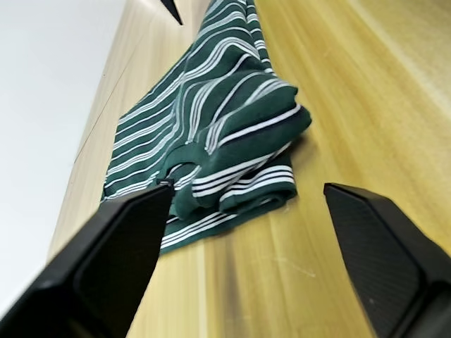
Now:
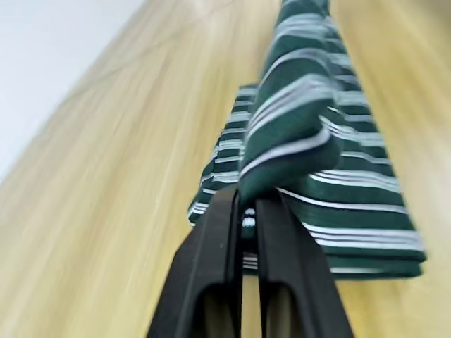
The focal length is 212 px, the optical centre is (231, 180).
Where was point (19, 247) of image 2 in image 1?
hidden
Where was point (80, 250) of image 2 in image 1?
hidden
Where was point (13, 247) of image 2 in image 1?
hidden
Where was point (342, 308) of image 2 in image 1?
on the gripper
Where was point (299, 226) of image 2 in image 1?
on the gripper
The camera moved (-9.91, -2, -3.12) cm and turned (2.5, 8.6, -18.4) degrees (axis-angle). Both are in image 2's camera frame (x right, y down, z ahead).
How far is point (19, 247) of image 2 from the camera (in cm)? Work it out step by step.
Same point in image 1: hidden, so can't triangulate
Depth by eye ≈ 32.6 cm
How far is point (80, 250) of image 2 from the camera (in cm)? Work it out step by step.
Same point in image 1: hidden, so can't triangulate
Depth by eye ≈ 26.3 cm
